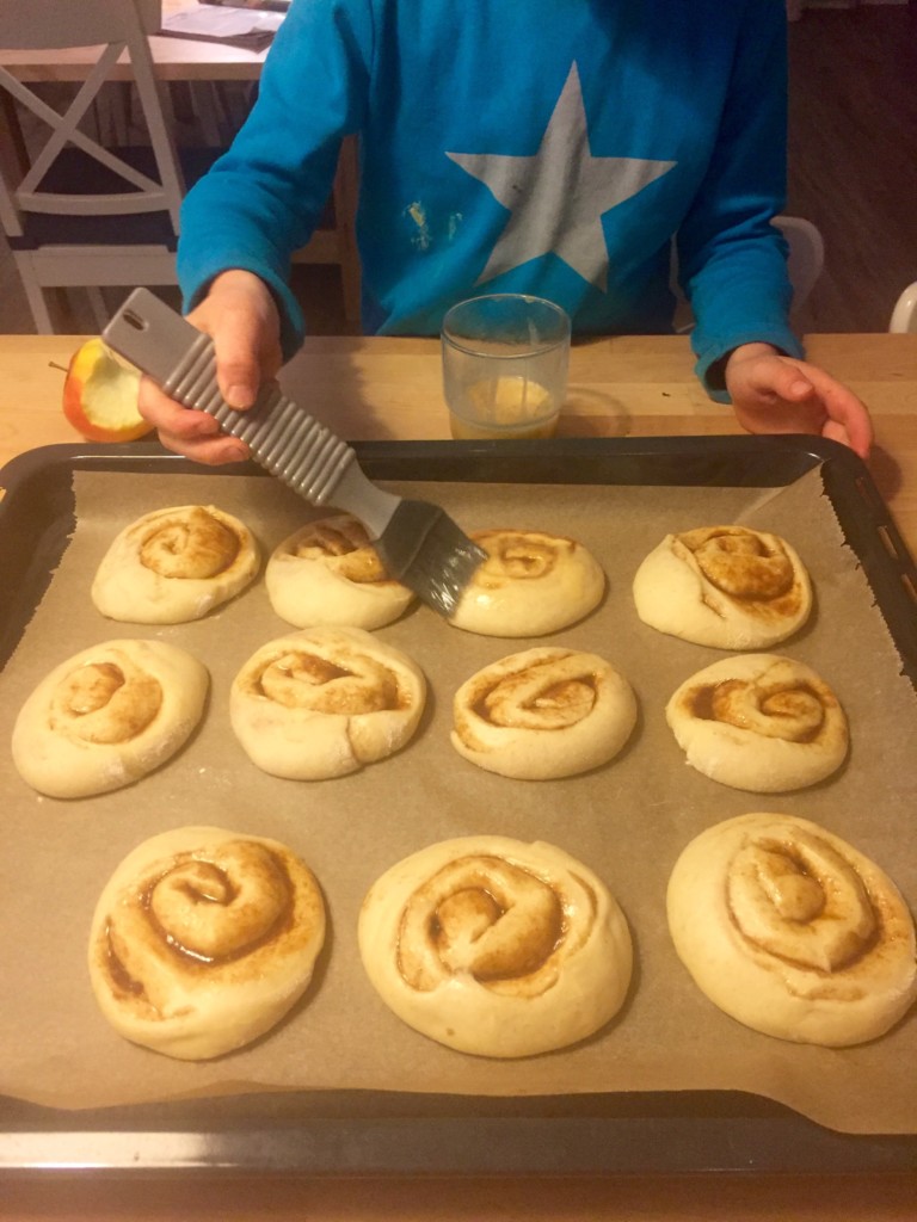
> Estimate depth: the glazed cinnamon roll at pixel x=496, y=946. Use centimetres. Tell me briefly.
Maybe 46.6 cm.
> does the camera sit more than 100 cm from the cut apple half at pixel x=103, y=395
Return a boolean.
False
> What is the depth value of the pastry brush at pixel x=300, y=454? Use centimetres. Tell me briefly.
Estimated at 53.8 cm.
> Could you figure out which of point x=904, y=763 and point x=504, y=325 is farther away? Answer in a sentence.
That's point x=504, y=325.
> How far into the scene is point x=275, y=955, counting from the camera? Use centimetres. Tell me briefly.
Maybe 47.2 cm.
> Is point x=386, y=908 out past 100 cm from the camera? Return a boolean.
False
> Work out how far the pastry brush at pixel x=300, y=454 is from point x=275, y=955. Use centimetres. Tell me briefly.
approx 20.8 cm
